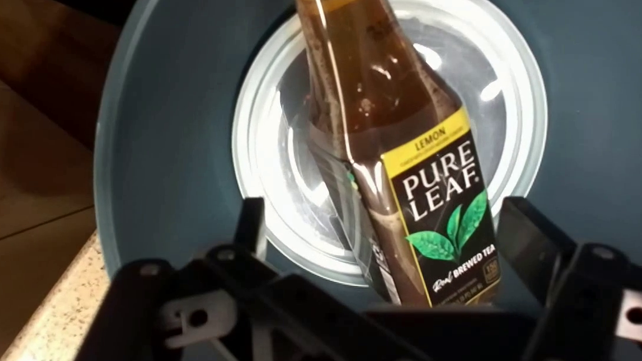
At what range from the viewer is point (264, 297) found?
0.300 feet

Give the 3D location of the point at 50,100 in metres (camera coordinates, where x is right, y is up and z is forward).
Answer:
(-0.719, 0.214, 1.117)

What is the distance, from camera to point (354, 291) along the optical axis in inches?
11.00

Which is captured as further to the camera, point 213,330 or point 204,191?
point 204,191

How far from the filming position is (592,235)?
0.25 meters

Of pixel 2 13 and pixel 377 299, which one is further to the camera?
pixel 2 13

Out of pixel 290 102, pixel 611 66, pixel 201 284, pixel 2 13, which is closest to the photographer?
pixel 201 284

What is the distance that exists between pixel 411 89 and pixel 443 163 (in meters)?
0.04

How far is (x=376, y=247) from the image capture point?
21.2 cm

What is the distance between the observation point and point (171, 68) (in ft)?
0.64

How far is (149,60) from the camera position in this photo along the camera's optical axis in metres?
0.18

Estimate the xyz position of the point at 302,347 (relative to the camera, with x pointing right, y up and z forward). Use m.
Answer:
(-0.004, -0.032, 0.083)

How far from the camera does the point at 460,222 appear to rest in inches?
8.16

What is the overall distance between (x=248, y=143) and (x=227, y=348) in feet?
0.52

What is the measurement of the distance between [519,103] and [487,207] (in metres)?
0.09

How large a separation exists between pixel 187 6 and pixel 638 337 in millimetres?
196

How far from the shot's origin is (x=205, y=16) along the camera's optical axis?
19.5 cm

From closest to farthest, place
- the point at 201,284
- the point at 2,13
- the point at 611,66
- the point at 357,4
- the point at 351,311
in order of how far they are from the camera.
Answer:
the point at 351,311 < the point at 201,284 < the point at 357,4 < the point at 611,66 < the point at 2,13

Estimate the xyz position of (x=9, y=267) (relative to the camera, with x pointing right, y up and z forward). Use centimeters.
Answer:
(-42.9, -12.0, 58.1)

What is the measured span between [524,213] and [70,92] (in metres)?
1.24

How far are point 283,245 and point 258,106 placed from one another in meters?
0.09

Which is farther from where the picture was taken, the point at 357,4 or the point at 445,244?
the point at 445,244

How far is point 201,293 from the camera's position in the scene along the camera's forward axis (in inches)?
4.36
